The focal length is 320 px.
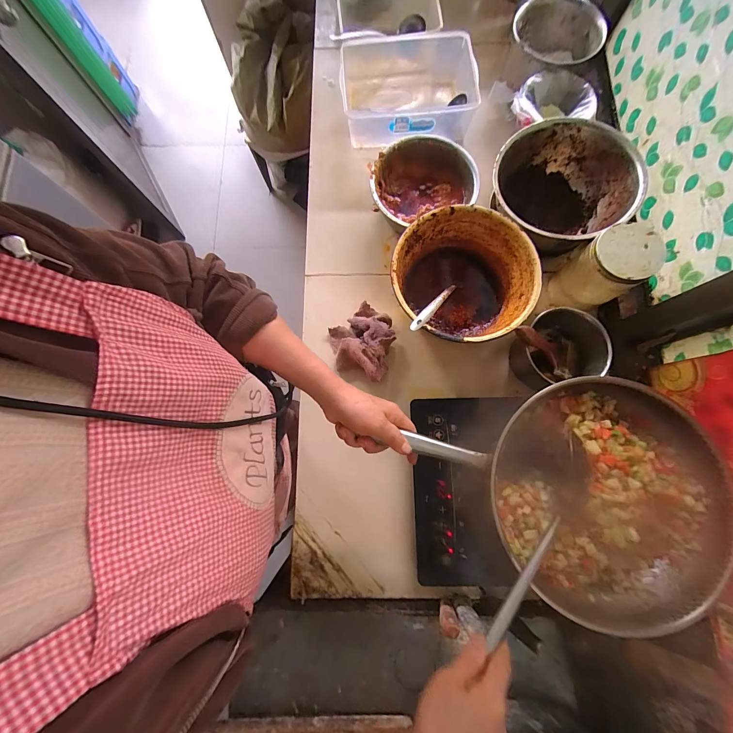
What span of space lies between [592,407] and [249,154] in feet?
6.10

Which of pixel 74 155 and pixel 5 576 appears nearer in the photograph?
pixel 5 576

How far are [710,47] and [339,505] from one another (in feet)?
3.16

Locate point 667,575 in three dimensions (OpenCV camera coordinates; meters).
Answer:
(0.433, 0.301, 0.464)

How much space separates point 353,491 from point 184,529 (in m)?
0.39

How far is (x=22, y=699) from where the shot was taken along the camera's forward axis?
0.15 meters

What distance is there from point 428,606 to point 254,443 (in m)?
0.46

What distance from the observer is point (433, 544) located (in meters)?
0.53

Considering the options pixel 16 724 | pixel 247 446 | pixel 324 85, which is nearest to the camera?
pixel 16 724

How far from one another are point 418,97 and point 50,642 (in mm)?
1045

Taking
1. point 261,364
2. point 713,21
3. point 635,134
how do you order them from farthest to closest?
point 635,134, point 713,21, point 261,364

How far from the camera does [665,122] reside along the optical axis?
58.0 cm

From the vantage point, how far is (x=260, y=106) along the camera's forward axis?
4.084 feet

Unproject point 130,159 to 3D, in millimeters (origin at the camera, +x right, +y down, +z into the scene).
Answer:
(-1187, -1043, 1619)

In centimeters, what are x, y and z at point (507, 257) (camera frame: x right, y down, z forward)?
(26.8, -20.6, 61.0)

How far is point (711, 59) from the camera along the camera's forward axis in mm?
504

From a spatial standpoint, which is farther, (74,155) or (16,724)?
(74,155)

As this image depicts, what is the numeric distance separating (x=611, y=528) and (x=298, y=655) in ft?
1.70

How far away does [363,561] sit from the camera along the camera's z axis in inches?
22.41

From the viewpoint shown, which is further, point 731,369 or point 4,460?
point 731,369

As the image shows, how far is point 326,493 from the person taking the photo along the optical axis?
59.7cm

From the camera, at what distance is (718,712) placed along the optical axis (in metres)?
0.44

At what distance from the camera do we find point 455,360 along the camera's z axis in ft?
2.12
